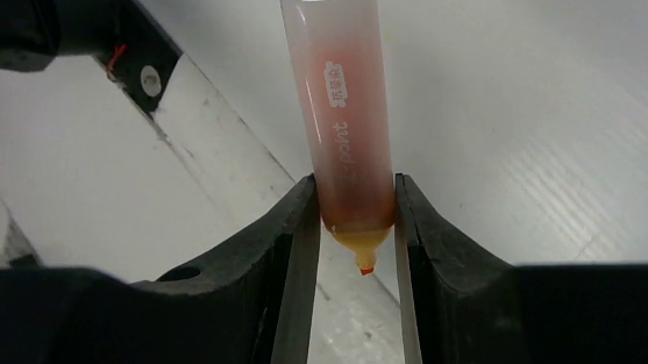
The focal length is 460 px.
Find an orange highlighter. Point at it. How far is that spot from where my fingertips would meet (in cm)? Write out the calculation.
Where the fingertips would meet: at (358, 183), depth ≈ 14.9 cm
Orange highlighter: at (329, 5), depth ≈ 10.9 cm
Forward = object depth − fingertip depth = 10.9 − 14.9 = -4.0 cm
Right of the fingertips ≈ -0.5 cm
Down from the fingertips ≈ -4.7 cm
Distance = √(forward² + right² + down²) = √((-4.0)² + (-0.5)² + (-4.7)²) = 6.2 cm
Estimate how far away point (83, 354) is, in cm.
3.3
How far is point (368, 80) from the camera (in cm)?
11.8
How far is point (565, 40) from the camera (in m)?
0.239
